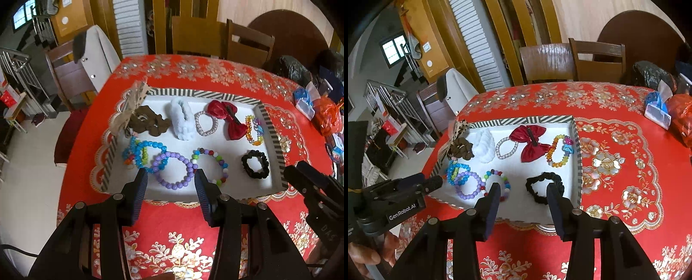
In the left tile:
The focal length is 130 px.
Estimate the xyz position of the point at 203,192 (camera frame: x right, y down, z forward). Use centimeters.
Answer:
(2.4, 3.8, 8.9)

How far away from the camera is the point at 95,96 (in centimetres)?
110.0

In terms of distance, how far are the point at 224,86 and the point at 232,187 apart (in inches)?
11.44

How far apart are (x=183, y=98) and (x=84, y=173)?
0.272 metres

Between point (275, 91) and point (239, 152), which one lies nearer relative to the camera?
point (239, 152)

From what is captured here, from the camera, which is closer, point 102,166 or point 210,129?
point 102,166

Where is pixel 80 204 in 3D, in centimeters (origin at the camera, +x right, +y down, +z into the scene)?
(-5.8, 4.2, 6.4)

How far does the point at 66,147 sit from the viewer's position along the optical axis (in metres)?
0.598

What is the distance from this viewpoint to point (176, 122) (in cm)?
22.7

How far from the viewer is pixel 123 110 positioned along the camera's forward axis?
9.55 inches

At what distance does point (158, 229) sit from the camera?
0.175m

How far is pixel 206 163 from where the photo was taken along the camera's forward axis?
0.758 feet

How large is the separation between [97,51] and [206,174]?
2.528ft

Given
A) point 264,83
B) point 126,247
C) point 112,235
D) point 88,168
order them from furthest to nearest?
point 264,83 > point 88,168 > point 126,247 > point 112,235

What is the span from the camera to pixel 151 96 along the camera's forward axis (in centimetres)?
29.5

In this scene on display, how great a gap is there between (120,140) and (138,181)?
0.162 m

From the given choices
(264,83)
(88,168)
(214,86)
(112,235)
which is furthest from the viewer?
(264,83)

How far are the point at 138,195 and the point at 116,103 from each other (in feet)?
0.942

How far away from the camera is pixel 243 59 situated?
2.230ft

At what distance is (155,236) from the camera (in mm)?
169

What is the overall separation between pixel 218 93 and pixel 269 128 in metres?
0.146

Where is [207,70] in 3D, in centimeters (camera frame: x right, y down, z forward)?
(12.7, -23.9, 39.5)

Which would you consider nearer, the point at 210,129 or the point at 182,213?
the point at 182,213
